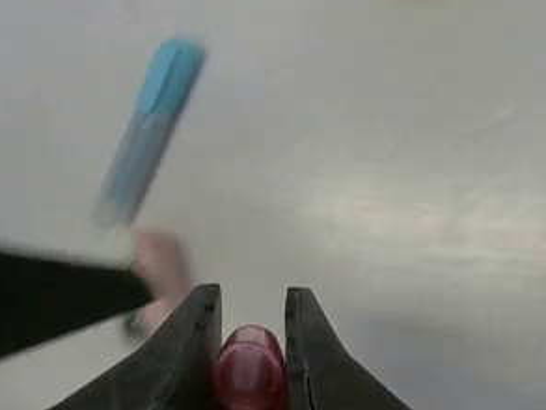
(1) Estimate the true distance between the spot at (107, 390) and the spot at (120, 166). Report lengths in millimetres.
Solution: 339 millimetres
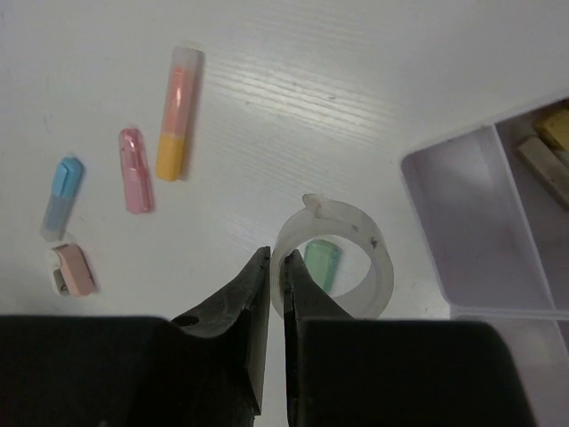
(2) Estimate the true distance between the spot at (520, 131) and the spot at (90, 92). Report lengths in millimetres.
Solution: 382 millimetres
